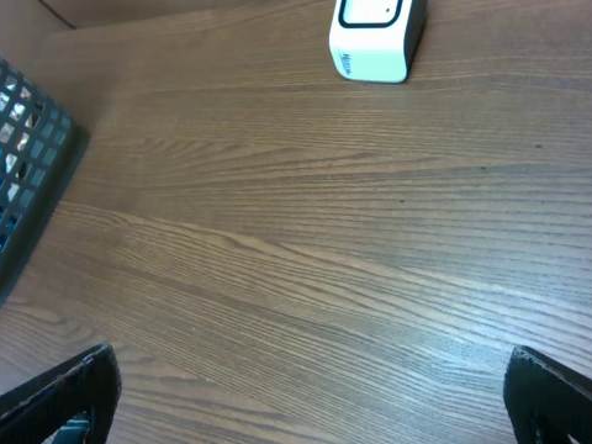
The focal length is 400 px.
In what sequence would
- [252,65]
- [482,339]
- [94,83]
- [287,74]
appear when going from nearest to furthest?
[482,339] → [287,74] → [252,65] → [94,83]

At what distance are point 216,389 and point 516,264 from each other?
1.048ft

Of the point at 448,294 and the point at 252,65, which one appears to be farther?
the point at 252,65

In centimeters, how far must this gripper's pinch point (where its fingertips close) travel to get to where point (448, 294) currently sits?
29.6

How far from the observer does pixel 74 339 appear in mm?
539

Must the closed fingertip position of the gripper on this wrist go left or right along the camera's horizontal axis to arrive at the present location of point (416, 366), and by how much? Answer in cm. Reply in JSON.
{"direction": "right", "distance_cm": 10.3}

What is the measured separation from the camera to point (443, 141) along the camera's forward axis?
0.412 metres

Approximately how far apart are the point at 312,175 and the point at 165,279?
22.6 cm

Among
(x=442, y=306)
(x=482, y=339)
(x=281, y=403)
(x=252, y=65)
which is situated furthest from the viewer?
(x=252, y=65)

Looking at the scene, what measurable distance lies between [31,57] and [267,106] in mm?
725

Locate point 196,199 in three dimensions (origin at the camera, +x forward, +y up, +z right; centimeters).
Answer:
(53.5, 3.0, -13.1)

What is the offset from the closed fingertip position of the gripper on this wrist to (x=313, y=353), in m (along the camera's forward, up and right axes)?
(0.296, -0.094, 0.015)

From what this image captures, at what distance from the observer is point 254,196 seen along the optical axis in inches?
19.46

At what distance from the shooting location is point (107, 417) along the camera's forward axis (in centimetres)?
9.4

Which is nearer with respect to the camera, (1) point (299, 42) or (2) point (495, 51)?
(2) point (495, 51)

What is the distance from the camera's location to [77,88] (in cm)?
78.5

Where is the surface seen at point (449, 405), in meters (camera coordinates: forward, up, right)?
(0.325, -0.151, 0.127)

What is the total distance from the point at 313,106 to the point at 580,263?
13.16 inches

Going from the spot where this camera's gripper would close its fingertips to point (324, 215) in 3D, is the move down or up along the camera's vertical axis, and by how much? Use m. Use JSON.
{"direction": "up", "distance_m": 0.042}

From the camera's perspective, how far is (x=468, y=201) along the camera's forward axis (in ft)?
1.240

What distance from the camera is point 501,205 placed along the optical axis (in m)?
0.363

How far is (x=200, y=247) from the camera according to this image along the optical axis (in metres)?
0.503

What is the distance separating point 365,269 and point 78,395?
1.108 feet

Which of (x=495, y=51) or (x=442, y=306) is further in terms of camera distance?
(x=495, y=51)

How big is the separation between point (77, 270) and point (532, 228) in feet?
1.910

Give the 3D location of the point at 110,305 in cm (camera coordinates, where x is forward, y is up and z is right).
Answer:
(53.3, -11.0, -24.4)

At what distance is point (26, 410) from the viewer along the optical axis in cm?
6.7
